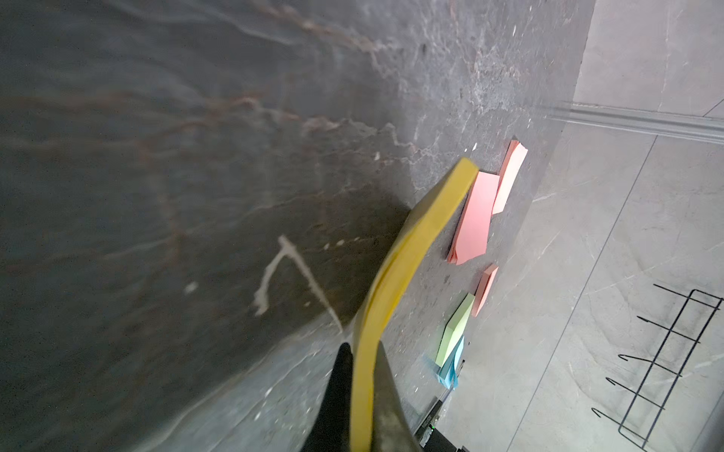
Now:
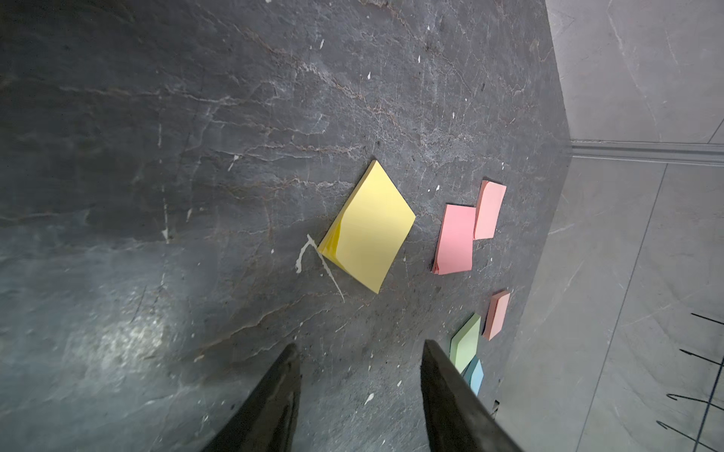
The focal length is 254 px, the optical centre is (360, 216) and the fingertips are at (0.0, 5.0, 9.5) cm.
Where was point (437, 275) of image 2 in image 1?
[452, 265]
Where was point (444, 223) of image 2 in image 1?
[470, 197]
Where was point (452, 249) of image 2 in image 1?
[472, 232]
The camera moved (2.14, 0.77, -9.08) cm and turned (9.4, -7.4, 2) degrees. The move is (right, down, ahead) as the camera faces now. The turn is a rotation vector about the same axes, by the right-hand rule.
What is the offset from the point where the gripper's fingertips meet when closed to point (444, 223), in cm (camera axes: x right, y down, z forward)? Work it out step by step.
In image 1: (470, 197)
Lens distortion: small
Without the rotation = (470, 197) rotated by (-9.4, 7.4, -2) degrees = (511, 234)
Shift in x = 511 - 444 = 67 px
Pixels from centre = 511 - 360 = 151 px
Depth = (focal length * move right - pixels from centre * move ahead) / shift = (254 * 2.14 - 151 * (-9.08)) / 67 = (543.56 - (-1371.08)) / 67 = 1914.64 / 67 = 28.6 cm
Right of the camera = (x - centre x) * depth / focal length = (444 - 360) * 28.6 / 254 = 9.5 cm
Down from the camera = (y - centre y) * depth / focal length = (223 - 216) * 28.6 / 254 = 0.8 cm
Offset = (right, down, depth) - fingertips = (9.5, 0.8, 28.6) - (0.0, 5.0, 9.5) = (9.5, -4.2, 19.1) cm
If I closed now, would that point be between the fingertips? no
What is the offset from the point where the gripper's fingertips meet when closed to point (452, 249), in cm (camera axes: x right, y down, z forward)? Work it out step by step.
In image 1: (472, 232)
Lens distortion: small
Without the rotation = (472, 232) rotated by (-9.4, 7.4, -2) degrees = (519, 272)
Shift in x = 519 - 452 = 67 px
Pixels from centre = 519 - 360 = 159 px
Depth = (focal length * move right - pixels from centre * move ahead) / shift = (254 * 2.14 - 159 * (-9.08)) / 67 = (543.56 - (-1443.72)) / 67 = 1987.28 / 67 = 29.7 cm
Right of the camera = (x - centre x) * depth / focal length = (452 - 360) * 29.7 / 254 = 10.8 cm
Down from the camera = (y - centre y) * depth / focal length = (249 - 216) * 29.7 / 254 = 3.9 cm
Offset = (right, down, depth) - fingertips = (10.8, 3.9, 29.7) - (0.0, 5.0, 9.5) = (10.8, -1.1, 20.2) cm
If I closed now, would that point be between the fingertips? no
